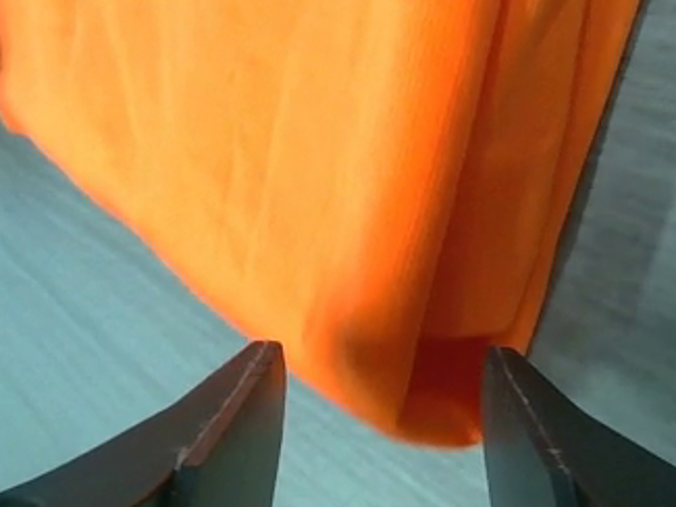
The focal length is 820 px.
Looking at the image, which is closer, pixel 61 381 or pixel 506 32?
pixel 506 32

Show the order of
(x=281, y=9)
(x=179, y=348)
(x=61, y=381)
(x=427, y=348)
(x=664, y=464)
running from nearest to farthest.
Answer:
(x=664, y=464) → (x=427, y=348) → (x=281, y=9) → (x=179, y=348) → (x=61, y=381)

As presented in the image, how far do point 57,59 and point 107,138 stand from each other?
44 millimetres

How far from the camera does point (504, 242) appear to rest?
14.8 cm

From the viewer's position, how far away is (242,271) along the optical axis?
0.641ft

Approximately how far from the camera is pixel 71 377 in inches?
14.08

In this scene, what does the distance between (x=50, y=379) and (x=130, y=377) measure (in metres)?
0.083

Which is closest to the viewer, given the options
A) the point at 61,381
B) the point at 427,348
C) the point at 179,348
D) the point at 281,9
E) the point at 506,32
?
the point at 506,32

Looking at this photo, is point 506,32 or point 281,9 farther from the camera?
point 281,9

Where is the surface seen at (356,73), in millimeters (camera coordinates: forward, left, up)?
(158, -4, 35)

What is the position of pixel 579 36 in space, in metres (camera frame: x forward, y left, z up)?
(0.137, -0.041, 0.037)

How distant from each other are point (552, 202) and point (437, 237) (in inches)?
1.10

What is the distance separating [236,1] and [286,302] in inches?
2.95

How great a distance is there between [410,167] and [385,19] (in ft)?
0.085

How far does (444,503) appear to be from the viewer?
0.613 feet

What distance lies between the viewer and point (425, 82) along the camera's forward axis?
0.438 feet

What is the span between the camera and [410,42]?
0.441 ft

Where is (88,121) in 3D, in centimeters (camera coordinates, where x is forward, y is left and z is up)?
(26.3, 7.8, 4.2)

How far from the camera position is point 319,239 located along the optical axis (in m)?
0.167

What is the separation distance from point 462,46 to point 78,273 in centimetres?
25.5

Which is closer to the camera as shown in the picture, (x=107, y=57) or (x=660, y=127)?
(x=660, y=127)

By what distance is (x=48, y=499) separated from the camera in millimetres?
78

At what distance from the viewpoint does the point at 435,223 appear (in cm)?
13.9
